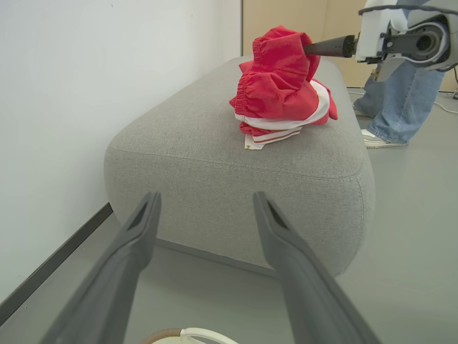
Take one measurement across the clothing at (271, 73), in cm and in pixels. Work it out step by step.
Actual span ≈ 17.7 cm
Edge pixels: (259, 37), (293, 135)
Span in pixels = √((293 − 259)² + (135 − 37)²) = 104 px
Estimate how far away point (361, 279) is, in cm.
59.7
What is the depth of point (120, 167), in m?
0.534
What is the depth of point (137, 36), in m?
0.827
